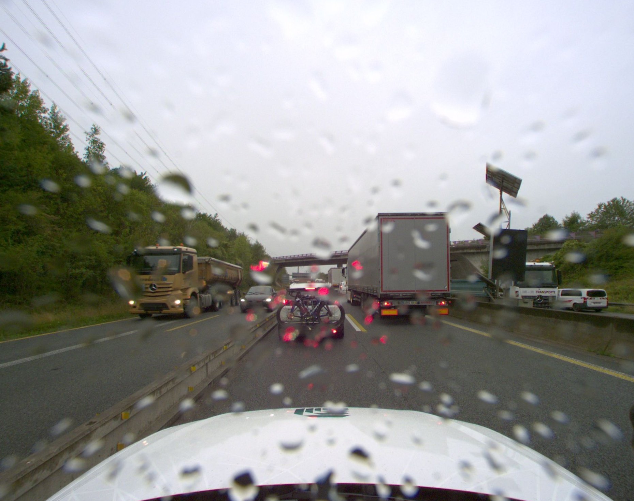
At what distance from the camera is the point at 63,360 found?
21.7ft

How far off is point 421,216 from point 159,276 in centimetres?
1161

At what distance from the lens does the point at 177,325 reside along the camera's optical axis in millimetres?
12345

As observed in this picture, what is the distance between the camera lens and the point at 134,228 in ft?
95.7

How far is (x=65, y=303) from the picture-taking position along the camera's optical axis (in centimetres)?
1655

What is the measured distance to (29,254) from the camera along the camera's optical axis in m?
13.6

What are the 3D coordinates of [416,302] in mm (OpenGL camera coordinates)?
(3508, -1845, -11571)

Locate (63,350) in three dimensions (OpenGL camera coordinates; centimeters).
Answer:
(-596, -234, -761)

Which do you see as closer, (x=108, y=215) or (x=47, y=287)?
(x=47, y=287)

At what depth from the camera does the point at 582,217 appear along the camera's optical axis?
6258cm

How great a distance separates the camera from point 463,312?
1385 centimetres

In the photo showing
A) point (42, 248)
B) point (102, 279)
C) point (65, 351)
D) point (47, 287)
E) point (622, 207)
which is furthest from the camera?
point (622, 207)

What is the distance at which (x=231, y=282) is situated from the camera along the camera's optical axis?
23.0 m

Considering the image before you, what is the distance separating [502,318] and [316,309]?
6872 mm

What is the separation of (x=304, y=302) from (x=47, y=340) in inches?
295

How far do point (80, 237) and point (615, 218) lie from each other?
73728mm

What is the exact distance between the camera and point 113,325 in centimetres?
1274

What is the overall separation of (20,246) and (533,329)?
22.4 m

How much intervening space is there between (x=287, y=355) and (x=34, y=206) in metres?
16.5

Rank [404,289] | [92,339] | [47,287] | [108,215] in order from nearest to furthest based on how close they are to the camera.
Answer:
1. [92,339]
2. [404,289]
3. [47,287]
4. [108,215]

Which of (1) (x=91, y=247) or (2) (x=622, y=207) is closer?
(1) (x=91, y=247)

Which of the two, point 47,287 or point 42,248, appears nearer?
point 47,287

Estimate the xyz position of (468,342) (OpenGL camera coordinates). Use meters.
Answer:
(3.82, -2.30, -8.14)
